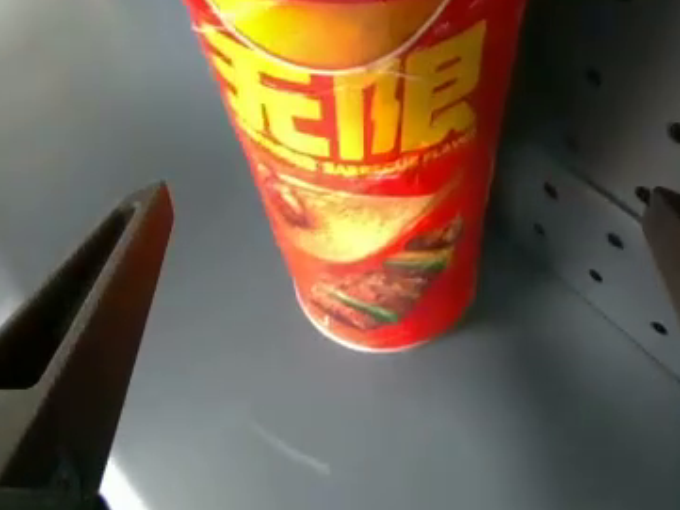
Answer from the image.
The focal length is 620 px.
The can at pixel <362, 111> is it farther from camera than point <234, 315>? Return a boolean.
False
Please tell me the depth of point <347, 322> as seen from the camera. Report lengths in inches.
About 8in
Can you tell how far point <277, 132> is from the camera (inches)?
About 5in
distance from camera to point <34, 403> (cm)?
About 8cm
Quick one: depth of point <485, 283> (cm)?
About 22cm
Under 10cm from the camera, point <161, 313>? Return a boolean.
False
